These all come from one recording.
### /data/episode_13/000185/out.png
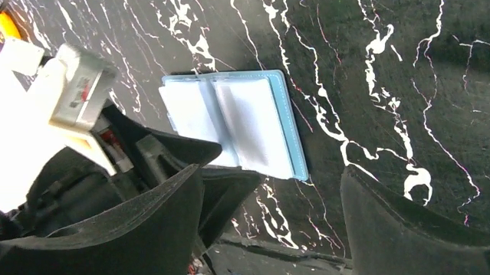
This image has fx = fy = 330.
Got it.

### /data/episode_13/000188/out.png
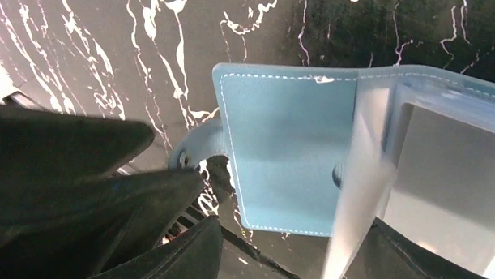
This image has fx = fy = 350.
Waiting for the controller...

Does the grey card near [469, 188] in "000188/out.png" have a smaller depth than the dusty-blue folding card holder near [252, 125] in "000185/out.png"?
yes
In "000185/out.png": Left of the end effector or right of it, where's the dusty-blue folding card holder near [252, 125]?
left
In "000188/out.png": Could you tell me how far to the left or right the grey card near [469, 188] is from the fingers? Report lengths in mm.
right: 71mm
